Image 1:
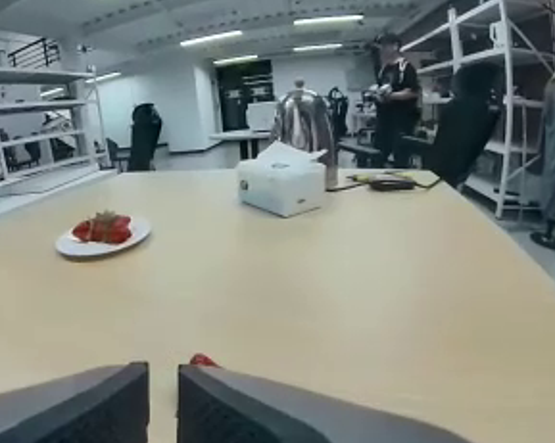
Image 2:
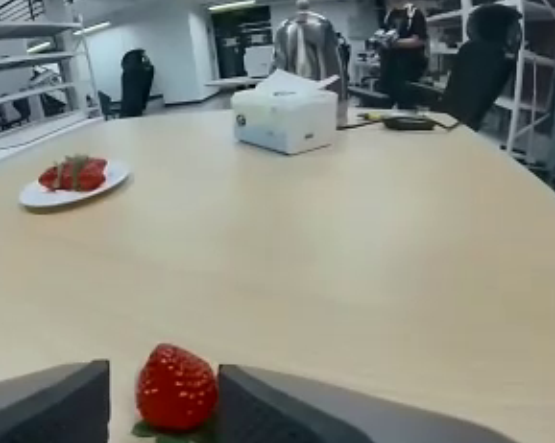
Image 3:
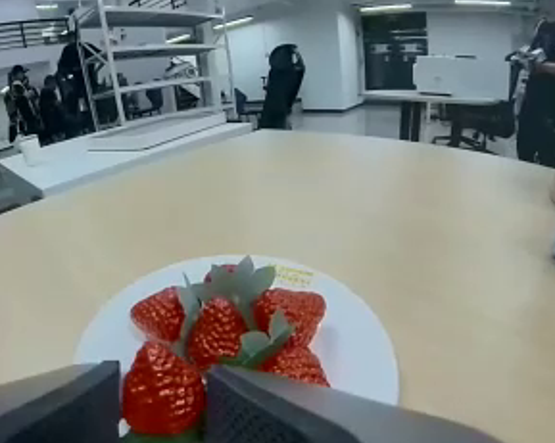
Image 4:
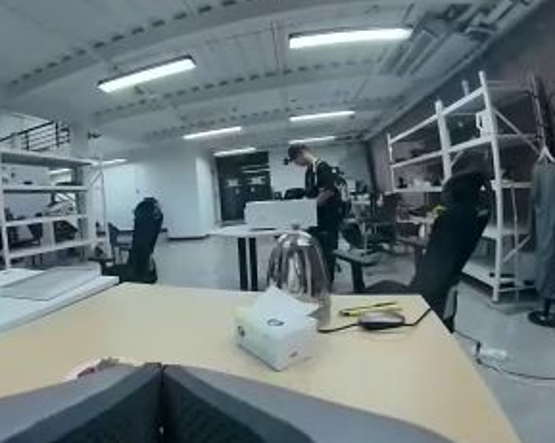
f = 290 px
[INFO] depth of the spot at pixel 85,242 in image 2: 8 inches
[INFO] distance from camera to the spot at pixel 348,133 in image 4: 214 inches
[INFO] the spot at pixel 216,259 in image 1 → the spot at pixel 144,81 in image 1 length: 221 inches
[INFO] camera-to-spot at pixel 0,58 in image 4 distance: 74 inches
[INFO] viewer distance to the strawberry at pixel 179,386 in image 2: 4 inches
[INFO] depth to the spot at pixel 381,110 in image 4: 211 inches
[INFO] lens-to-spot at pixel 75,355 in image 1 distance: 7 inches
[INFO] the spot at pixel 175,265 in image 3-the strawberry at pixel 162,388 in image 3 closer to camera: The strawberry at pixel 162,388 in image 3
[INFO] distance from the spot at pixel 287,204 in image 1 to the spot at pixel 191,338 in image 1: 12 inches
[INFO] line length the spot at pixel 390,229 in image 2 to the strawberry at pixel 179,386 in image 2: 8 inches
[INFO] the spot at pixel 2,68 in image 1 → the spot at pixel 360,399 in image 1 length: 142 inches
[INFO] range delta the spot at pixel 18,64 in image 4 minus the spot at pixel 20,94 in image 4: -12 inches
